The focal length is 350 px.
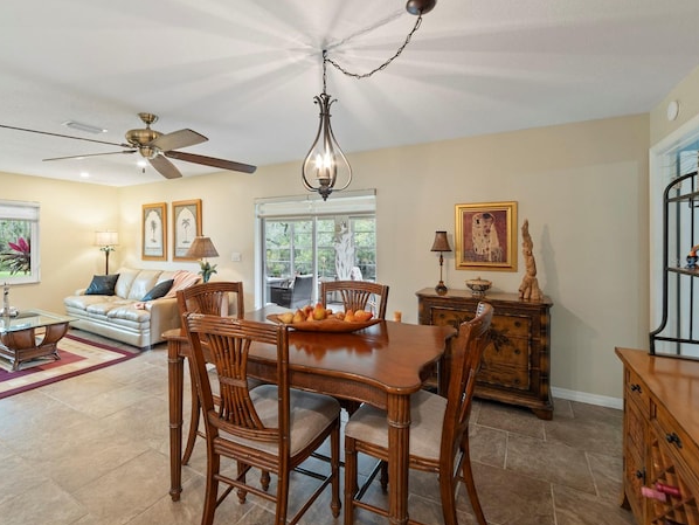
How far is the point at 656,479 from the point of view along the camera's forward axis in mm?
1426

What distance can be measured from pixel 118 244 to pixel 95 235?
0.44 m

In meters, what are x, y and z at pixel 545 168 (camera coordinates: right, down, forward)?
(1.81, -0.87, 3.24)

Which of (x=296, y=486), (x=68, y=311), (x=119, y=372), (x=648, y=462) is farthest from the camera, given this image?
(x=68, y=311)

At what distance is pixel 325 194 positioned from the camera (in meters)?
2.13

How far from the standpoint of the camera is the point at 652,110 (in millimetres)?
2841

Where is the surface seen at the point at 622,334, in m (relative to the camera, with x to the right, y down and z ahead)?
(2.33, 0.62, 3.02)

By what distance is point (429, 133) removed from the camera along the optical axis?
3450 millimetres

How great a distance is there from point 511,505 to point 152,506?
1.95 meters

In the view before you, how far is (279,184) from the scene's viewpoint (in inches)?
184

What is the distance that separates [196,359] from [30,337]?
12.2 ft

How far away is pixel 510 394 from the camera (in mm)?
2959

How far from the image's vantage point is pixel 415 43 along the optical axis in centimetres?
192

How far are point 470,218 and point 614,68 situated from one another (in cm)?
159

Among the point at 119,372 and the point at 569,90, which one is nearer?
the point at 569,90

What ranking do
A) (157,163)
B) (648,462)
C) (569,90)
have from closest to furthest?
(648,462)
(569,90)
(157,163)

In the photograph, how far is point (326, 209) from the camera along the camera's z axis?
14.8 ft

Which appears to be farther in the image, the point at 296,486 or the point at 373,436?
the point at 296,486

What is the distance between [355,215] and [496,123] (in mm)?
1833

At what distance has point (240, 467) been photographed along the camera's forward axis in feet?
6.18

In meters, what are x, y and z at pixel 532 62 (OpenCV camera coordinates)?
(1.11, -1.22, 2.13)

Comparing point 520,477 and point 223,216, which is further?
point 223,216

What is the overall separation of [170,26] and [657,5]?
92.1 inches
